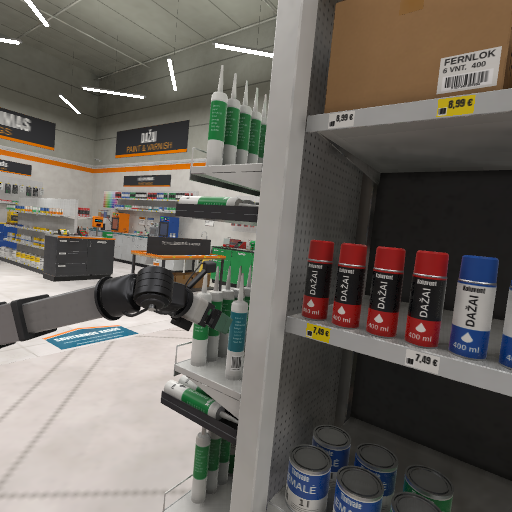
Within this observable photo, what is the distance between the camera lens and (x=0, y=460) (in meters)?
1.820

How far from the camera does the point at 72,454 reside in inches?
75.49

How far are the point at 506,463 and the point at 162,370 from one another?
2636 mm

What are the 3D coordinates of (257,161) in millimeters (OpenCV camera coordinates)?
(5, -319, 1163)

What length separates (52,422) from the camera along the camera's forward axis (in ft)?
7.193

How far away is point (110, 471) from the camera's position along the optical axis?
5.959 ft

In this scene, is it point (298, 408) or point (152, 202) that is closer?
point (298, 408)

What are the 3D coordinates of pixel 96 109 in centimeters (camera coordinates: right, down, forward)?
(-582.4, -534.9, 1258.3)

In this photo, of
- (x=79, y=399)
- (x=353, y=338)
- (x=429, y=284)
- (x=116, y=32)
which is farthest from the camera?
(x=116, y=32)

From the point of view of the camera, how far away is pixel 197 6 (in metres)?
8.002

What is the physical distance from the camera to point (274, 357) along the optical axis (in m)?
0.862

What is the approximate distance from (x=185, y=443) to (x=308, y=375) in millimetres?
1365

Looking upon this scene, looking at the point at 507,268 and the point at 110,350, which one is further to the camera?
the point at 110,350

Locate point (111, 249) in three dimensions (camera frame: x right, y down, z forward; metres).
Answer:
(-3.140, -0.141, 7.488)

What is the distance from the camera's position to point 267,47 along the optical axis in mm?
8183

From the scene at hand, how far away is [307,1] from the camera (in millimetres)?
793

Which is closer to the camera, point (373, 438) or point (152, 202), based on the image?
point (373, 438)

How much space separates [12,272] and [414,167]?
27.235 feet

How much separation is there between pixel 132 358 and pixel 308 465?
281.7 centimetres

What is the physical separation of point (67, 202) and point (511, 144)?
8.212 metres

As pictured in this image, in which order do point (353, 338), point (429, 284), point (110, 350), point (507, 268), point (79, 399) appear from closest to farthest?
point (429, 284) → point (353, 338) → point (507, 268) → point (79, 399) → point (110, 350)

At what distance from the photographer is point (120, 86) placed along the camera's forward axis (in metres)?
11.749

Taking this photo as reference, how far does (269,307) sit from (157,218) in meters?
10.306
